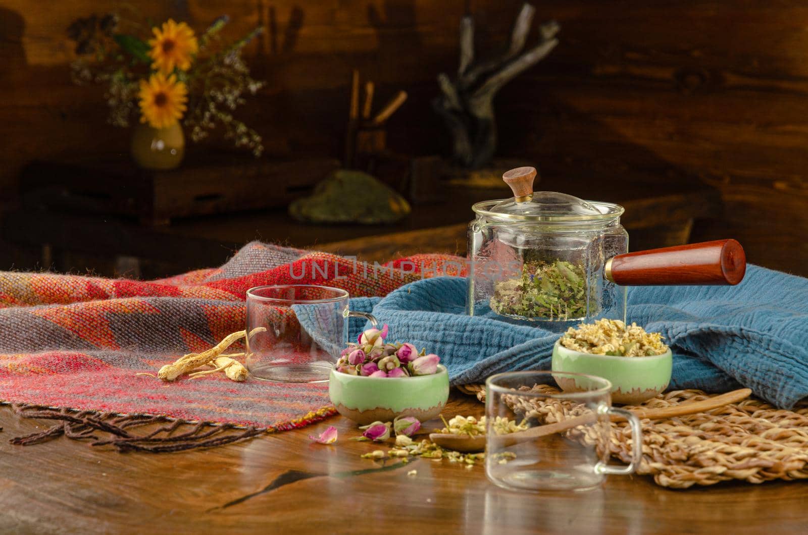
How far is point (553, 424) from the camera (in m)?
1.432
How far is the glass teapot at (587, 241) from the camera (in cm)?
163.3
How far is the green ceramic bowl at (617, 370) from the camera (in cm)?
151.7
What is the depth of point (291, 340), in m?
1.638
